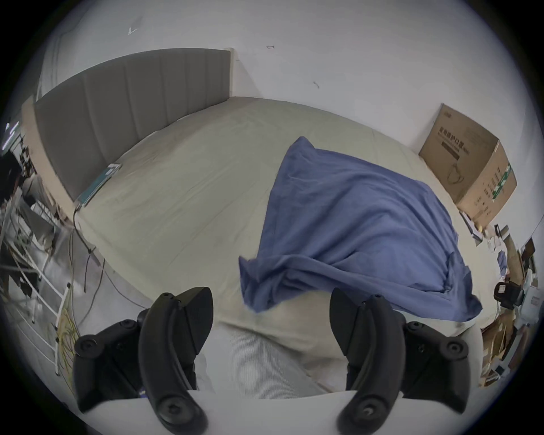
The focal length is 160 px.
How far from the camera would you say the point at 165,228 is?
0.217 meters

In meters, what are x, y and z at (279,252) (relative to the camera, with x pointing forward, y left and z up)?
(0.209, -0.009, -0.046)

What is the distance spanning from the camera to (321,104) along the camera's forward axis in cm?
87.0

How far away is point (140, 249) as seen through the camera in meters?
0.187

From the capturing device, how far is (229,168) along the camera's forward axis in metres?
0.331

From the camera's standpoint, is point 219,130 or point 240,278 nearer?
point 240,278

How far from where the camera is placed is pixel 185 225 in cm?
22.6

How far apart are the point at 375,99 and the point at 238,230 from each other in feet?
3.893

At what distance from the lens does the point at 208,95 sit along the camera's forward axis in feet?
2.178

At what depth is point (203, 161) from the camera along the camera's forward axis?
1.116 feet

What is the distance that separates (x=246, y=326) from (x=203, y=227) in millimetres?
152

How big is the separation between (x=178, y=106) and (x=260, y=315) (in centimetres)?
79.6

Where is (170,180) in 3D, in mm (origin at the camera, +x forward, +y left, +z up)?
(287, 213, 79)

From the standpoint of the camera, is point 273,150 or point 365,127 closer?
point 273,150

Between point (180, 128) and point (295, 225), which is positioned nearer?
point (295, 225)

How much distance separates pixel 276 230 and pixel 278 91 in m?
1.077

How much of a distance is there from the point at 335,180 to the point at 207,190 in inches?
10.32

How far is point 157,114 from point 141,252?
1.853 feet

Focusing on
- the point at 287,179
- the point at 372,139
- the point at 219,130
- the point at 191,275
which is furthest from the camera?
the point at 372,139

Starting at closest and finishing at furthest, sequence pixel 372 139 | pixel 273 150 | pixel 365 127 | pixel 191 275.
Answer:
pixel 191 275 < pixel 273 150 < pixel 372 139 < pixel 365 127

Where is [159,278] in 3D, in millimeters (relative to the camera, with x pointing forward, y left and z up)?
(169, 148, -80)

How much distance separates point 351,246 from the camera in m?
0.211

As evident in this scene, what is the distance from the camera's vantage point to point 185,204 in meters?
0.253
